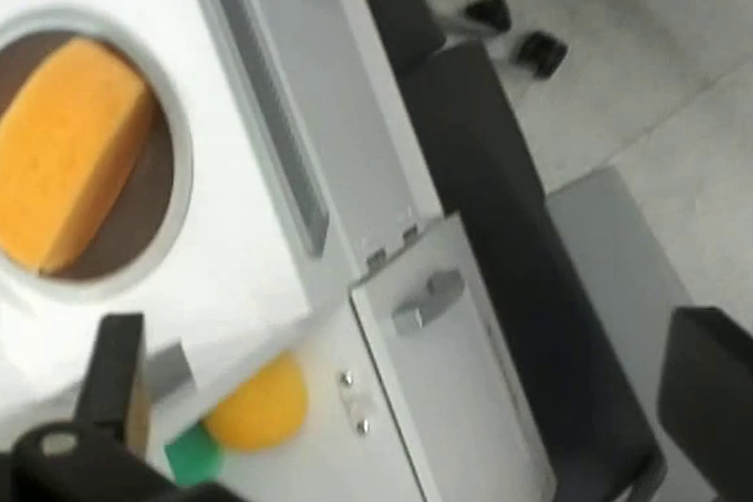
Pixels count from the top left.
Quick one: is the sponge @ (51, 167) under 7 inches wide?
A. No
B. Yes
B
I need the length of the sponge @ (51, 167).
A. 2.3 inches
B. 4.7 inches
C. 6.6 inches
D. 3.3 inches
B
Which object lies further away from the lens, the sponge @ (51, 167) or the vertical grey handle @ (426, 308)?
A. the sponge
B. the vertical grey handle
B
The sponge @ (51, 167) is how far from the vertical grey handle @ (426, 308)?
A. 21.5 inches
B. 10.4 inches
B
